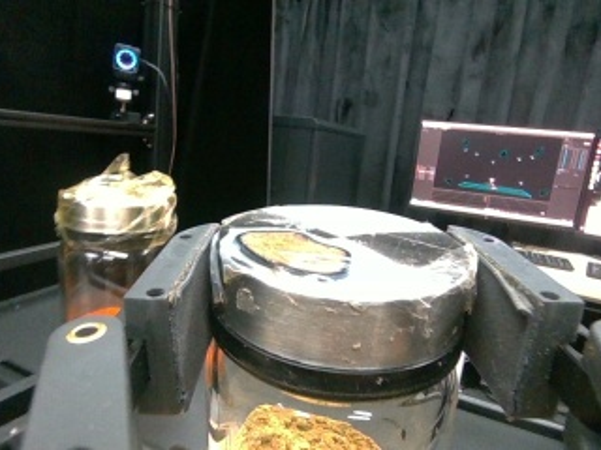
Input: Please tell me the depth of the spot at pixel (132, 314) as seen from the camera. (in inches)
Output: It's 2.8 inches away.
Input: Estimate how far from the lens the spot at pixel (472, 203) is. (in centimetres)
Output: It's 187.3 centimetres away.
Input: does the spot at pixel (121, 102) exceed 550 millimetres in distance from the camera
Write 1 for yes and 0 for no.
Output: 1
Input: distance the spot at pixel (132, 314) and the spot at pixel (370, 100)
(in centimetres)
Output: I'd say 234.3 centimetres.
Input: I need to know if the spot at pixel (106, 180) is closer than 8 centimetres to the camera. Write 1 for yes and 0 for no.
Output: 0
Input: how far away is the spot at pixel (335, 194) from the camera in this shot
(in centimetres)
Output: Maybe 201.0 centimetres.
